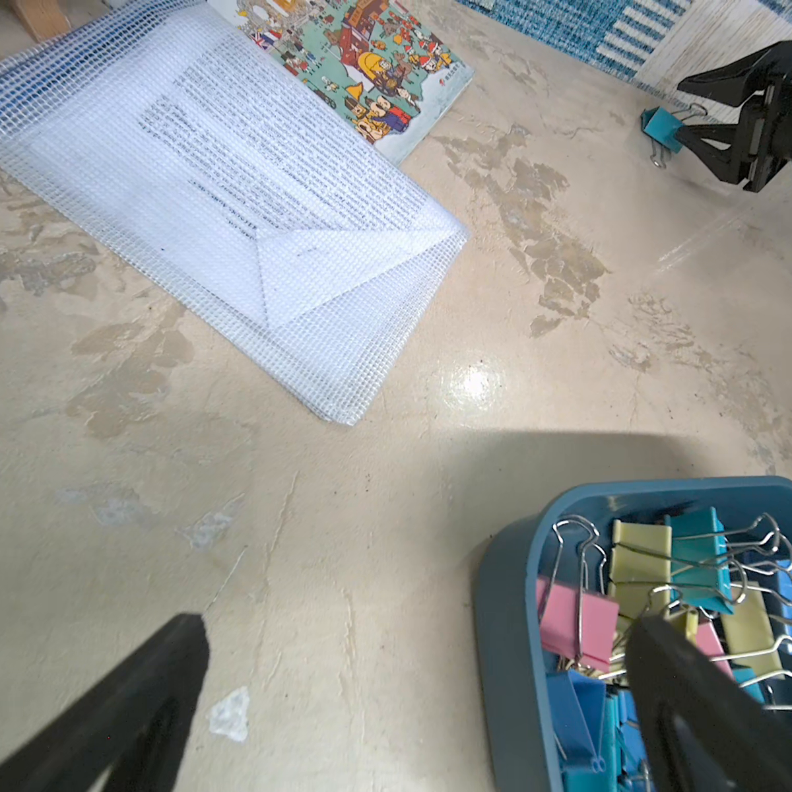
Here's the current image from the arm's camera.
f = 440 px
Where is the pink clip at (577, 633) left-right relative to the gripper fingers, and how far (centimeters)? Positive means left.
=> -7.3
Given the gripper's current pointing direction, how far ahead of the fingertips is the pink clip at (577, 633) (centimeters)?
=> 7.7
